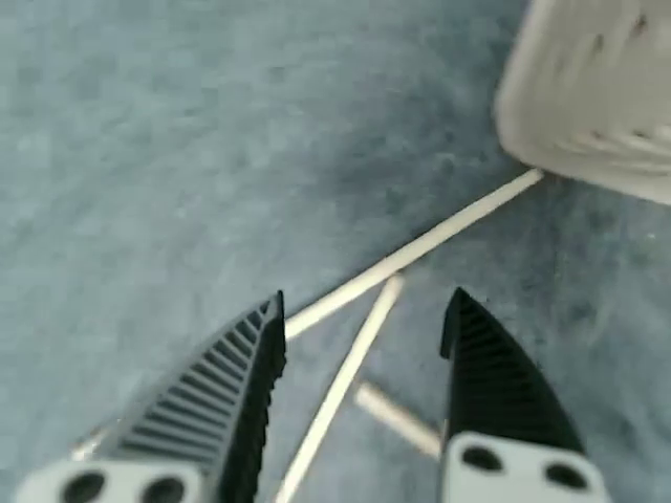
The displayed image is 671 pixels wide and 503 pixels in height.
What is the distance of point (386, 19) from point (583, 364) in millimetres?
137

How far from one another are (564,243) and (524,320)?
30mm

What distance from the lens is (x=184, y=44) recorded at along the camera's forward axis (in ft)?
0.51

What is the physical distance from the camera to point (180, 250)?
0.17 meters

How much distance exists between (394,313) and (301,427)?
54mm

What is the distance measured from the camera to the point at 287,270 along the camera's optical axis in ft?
0.55

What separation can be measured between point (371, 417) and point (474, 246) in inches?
2.84

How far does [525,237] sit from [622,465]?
0.09 metres

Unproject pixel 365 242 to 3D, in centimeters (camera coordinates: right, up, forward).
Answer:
(1.1, 0.4, 16.5)

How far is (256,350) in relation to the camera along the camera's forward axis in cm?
10.4

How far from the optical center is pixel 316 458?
17.5cm

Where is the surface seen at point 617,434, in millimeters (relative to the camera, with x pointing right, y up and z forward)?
(103, -66, 172)

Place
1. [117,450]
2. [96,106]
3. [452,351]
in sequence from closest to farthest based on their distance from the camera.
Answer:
1. [117,450]
2. [452,351]
3. [96,106]

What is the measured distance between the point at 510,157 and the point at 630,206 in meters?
0.04

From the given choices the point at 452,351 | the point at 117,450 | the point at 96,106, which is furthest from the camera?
the point at 96,106

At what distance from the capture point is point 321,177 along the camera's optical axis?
0.533 feet

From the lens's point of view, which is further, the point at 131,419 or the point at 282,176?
the point at 282,176

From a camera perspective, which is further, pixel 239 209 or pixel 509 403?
pixel 239 209

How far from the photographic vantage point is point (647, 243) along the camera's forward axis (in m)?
0.16

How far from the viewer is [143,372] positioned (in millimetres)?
171

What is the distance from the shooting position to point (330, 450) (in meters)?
0.17

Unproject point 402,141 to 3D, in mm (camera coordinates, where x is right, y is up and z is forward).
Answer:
(23, 38, 160)
